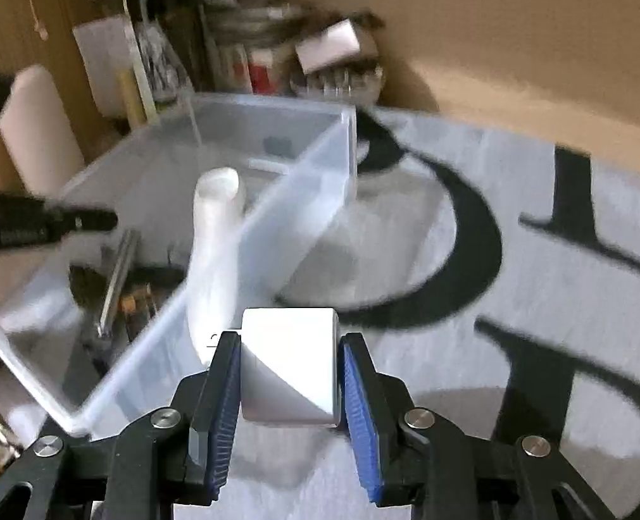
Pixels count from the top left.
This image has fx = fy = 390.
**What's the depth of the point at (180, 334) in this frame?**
163 mm

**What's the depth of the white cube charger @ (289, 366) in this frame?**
111 mm

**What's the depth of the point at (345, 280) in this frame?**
253 mm

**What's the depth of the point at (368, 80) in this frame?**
385 mm

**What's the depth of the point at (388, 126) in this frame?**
385 mm

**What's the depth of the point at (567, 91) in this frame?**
342 mm

